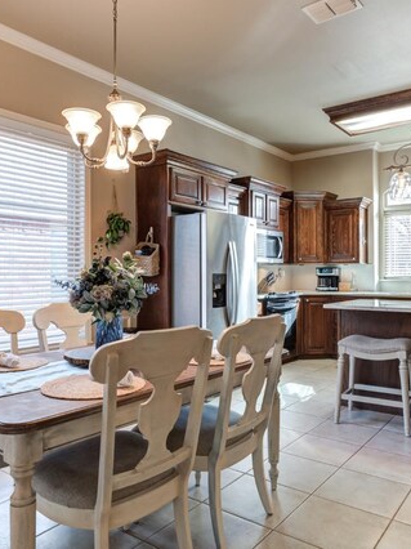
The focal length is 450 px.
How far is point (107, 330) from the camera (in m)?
2.211
